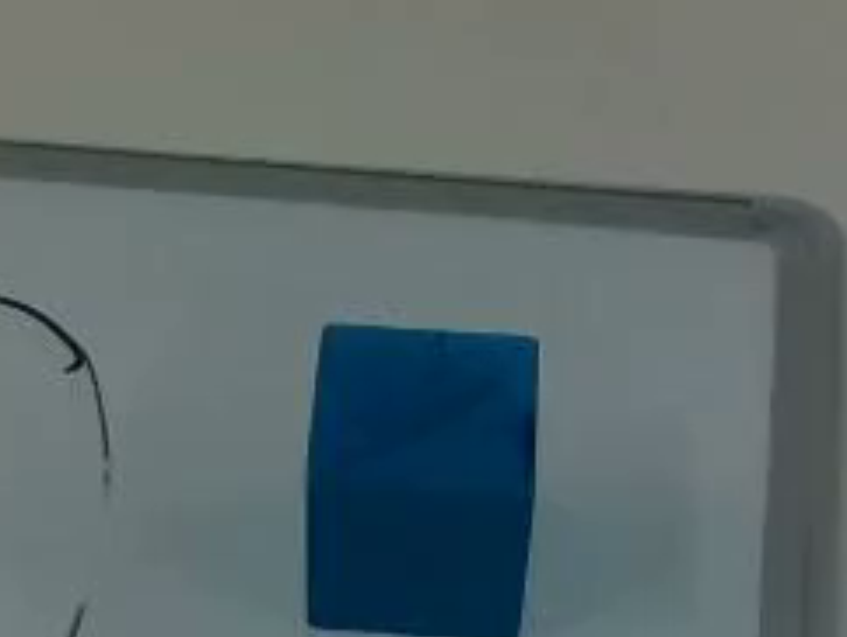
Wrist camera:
the blue cube real width (centimeters) = 4.7
the blue cube depth from viewpoint (centimeters) = 45.1
physical length of the blue cube (centimeters) = 6.8
